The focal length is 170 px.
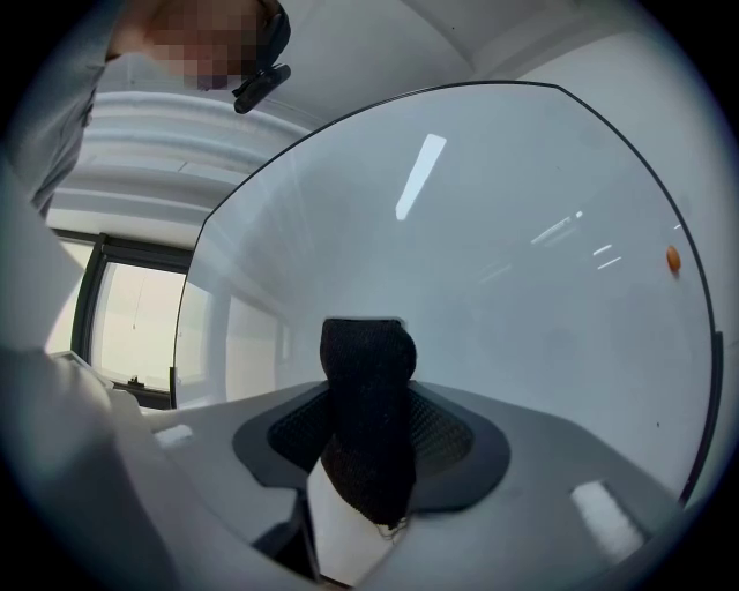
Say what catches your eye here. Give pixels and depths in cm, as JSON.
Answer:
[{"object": "black felt", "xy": [367, 381], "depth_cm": 9.2}]

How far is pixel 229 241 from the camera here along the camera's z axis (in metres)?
0.332

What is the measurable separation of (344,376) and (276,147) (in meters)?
0.954

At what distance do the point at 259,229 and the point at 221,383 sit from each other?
0.938 ft

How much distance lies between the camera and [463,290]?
134 millimetres

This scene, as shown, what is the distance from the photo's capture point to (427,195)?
0.169m

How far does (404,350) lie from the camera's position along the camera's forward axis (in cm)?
9.4

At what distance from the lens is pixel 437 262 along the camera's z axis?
0.485 feet

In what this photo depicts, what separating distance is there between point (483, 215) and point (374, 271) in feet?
0.392

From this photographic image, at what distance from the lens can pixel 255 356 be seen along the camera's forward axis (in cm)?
20.3

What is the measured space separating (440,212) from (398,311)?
10.6cm

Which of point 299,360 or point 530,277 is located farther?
point 299,360

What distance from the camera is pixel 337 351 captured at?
10.0 centimetres

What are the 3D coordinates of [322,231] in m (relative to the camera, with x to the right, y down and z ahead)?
(-0.060, -0.080, 0.212)

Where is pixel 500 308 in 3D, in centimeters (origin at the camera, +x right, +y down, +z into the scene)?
(10.3, 1.2, 11.9)

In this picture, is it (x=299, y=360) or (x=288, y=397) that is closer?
(x=288, y=397)

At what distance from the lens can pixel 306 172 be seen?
0.904 ft

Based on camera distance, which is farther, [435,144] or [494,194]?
[435,144]
